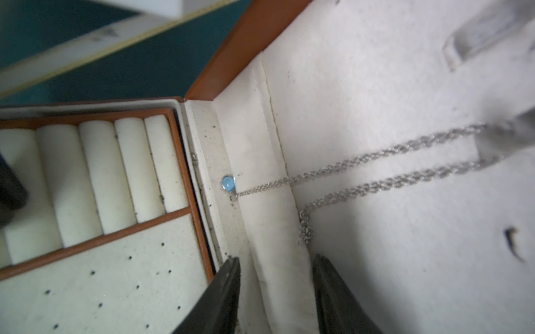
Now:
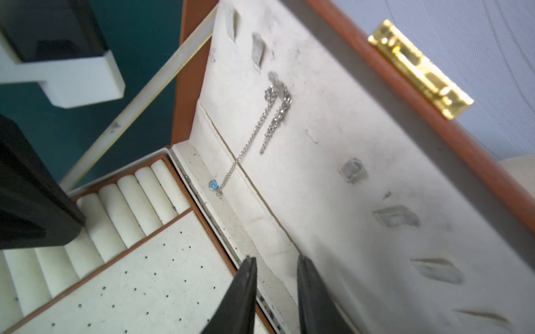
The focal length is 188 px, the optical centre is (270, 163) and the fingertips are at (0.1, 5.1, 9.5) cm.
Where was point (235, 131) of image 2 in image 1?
[309, 135]
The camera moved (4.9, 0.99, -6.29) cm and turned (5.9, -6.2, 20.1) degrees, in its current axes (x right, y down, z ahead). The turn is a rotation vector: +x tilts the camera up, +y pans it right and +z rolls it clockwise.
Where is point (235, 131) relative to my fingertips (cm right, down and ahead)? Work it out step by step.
Match in image 1: (309, 135)
Lens distortion: small
Corrected for the turn = (309, 135) rotated by (-5.9, 6.2, -20.1) degrees = (321, 138)
Disparity in x = 321 − 235 = 86 px
Pixels from centre = 321 − 270 = 51 px
Depth = (focal length × move right − pixels from centre × move ahead) / disparity = (188 × 4.9 − 51 × (-6.29)) / 86 = (921.2 − (-320.79)) / 86 = 1241.99 / 86 = 14.4 cm
Right of the camera ≈ -2.8 cm
Down from the camera ≈ -2.3 cm
Offset = (right, down, depth) − fingertips = (-2.8, -2.3, 14.4) − (0.1, 5.1, 9.5) = (-2.9, -7.4, 4.9) cm
If I closed now, would that point be between the fingertips? no
